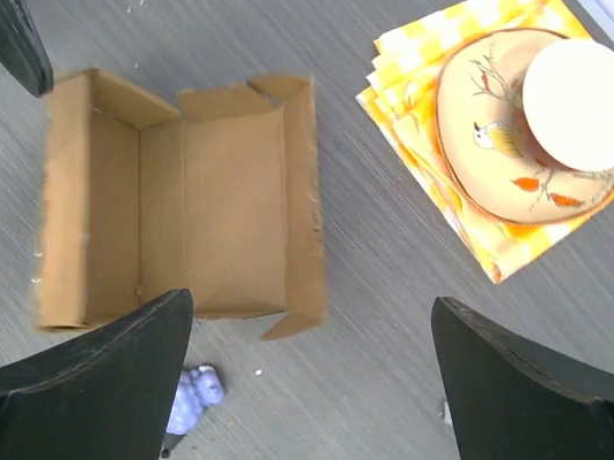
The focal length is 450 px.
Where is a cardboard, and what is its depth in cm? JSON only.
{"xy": [194, 198], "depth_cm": 40.5}
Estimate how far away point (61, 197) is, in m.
0.31
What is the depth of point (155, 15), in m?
0.42
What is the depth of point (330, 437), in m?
0.40
